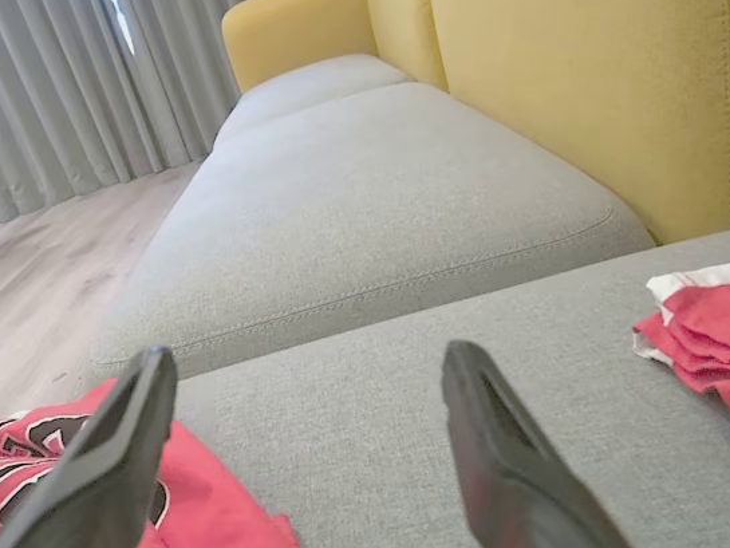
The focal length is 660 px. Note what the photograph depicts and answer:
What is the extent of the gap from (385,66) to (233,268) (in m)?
1.471

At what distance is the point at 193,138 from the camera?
3.593 metres

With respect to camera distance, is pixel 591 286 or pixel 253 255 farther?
pixel 253 255

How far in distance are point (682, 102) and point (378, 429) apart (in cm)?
41.0

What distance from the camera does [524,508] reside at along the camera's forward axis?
78 mm

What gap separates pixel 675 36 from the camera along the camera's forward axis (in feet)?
1.803

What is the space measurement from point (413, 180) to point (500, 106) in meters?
0.417

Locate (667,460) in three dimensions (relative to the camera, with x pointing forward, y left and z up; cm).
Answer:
(25.2, -11.2, -7.0)

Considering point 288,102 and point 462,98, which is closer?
point 462,98

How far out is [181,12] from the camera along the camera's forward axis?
133.07 inches

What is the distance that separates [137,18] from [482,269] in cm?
332.5

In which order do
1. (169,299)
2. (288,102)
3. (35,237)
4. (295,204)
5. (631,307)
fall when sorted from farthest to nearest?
1. (35,237)
2. (288,102)
3. (295,204)
4. (169,299)
5. (631,307)

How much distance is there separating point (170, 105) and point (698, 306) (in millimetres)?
3562

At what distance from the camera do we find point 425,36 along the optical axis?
1.618 metres

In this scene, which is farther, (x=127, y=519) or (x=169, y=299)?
(x=169, y=299)

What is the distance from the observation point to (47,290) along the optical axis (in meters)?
2.085

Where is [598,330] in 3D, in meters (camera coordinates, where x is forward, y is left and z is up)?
(0.354, -0.120, -0.030)

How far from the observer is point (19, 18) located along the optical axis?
3306mm

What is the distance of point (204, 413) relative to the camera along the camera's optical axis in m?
0.370

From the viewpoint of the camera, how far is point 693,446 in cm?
25.6

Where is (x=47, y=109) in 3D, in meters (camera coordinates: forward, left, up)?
(3.465, 1.712, 0.892)

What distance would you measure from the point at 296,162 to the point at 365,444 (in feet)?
2.343

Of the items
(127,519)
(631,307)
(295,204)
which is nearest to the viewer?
(127,519)
